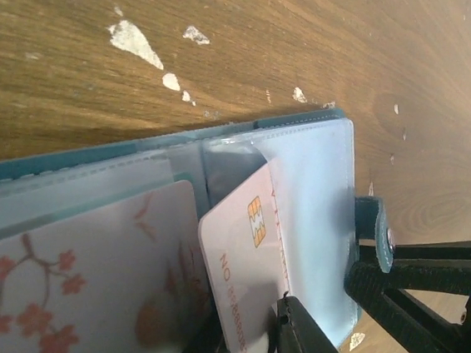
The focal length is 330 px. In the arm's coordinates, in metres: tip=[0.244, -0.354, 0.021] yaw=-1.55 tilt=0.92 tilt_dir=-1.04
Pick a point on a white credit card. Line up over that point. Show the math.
White credit card: at (240, 237)
Where the gripper would land: (257, 320)
Offset right in the image ≈ -0.016 m
Offset up in the image ≈ 0.027 m
Image right, in the arm's axes = (cos(yaw), sin(yaw)) = (cos(-1.55), sin(-1.55)) = (0.021, -1.000)
Image up, in the arm's axes = (-sin(yaw), cos(yaw)) = (1.000, 0.021)
Move = offset right × image right + offset up × image up = -0.016 × (0.021, -1.000) + 0.027 × (1.000, 0.021) = (0.027, 0.017) m
New position = tip + move = (0.244, -0.354) + (0.027, 0.017) = (0.271, -0.337) m
Length of the move = √(0.027² + 0.017²) = 0.032 m
Lined up to begin with (within 0.02 m)? 0.032 ≥ 0.02, so no
